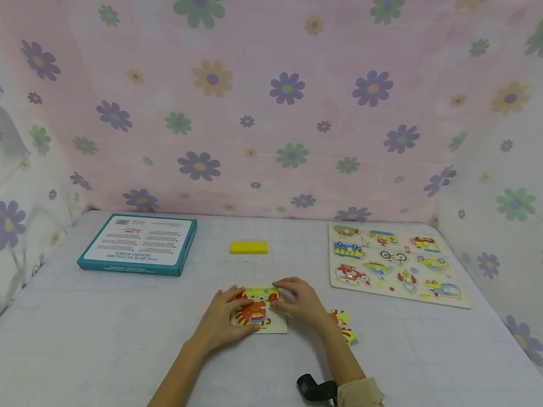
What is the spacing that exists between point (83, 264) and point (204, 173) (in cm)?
34.4

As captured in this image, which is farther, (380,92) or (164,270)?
(164,270)

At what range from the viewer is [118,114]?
20.29 inches

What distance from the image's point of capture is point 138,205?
0.726 meters

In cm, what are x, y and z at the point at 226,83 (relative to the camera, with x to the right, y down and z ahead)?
(-7.9, -23.6, 46.6)

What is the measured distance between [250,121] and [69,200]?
516 mm

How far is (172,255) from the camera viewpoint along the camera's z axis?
1.928 ft

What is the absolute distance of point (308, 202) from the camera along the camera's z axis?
70.4 cm

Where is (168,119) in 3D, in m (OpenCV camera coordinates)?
(-0.201, -0.181, 0.507)

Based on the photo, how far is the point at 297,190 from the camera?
0.673m

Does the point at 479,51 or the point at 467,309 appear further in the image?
the point at 467,309

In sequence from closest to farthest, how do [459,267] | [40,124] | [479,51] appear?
[479,51] → [40,124] → [459,267]

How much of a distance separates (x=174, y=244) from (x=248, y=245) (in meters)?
0.173

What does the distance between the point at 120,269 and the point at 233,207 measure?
0.312m

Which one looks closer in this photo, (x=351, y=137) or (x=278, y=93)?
(x=278, y=93)

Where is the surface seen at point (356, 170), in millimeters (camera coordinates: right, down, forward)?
(198, -85, 629)

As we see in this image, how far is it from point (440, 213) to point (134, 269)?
79.4cm

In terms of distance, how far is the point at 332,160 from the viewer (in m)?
0.603

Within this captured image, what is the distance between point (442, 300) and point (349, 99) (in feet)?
1.672

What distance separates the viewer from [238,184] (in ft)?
2.153

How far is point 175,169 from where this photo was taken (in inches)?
24.09

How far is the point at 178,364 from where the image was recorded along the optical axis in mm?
413

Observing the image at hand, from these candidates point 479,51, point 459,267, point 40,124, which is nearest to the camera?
point 479,51
